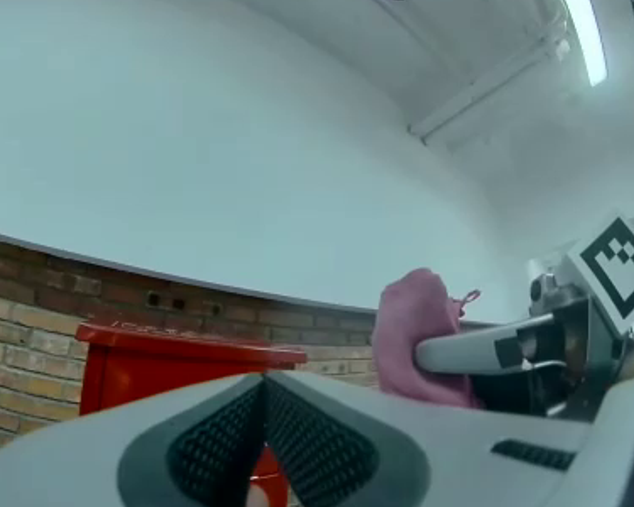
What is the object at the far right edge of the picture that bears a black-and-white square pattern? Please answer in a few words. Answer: A fiducial marker tag.
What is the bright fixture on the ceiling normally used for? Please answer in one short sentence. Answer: It is normally used to light the room.
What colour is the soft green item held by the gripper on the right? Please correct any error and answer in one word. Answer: Pink
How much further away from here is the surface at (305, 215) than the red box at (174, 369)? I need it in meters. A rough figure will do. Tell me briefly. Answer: About 0.56 metres.
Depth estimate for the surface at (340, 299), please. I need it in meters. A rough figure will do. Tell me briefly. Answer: Roughly 0.88 metres from the viewpoint.
